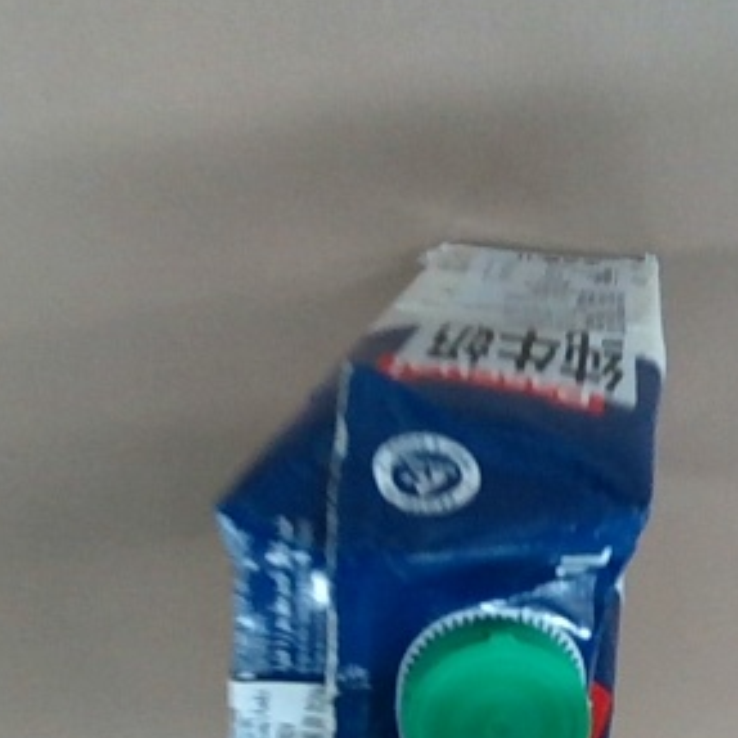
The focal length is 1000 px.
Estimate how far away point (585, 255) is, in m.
0.323
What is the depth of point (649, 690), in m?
0.398
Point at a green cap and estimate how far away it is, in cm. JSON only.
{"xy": [495, 685], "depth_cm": 15.6}
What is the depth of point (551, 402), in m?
0.190
